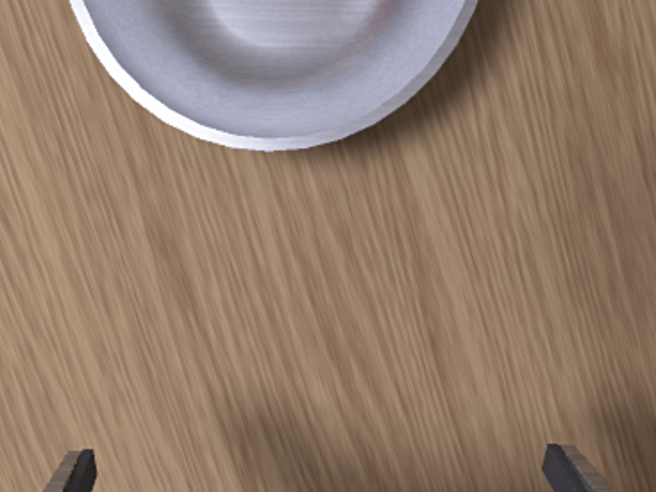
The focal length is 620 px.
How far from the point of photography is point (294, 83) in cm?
18.1

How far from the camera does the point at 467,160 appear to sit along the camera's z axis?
0.629 feet

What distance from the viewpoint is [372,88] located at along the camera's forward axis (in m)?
0.171

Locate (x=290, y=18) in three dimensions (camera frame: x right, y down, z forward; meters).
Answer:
(-0.011, -0.065, 0.182)

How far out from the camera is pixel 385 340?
0.637 ft

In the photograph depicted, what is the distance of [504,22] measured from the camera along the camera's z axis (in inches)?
7.45

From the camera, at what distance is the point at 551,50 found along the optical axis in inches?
7.51

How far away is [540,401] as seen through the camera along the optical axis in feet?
0.651

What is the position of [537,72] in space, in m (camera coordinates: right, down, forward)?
(0.060, -0.050, 0.191)

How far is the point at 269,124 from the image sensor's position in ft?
0.555

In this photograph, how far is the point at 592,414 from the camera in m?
0.200

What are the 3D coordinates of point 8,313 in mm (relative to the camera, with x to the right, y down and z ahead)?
(-101, 21, 187)
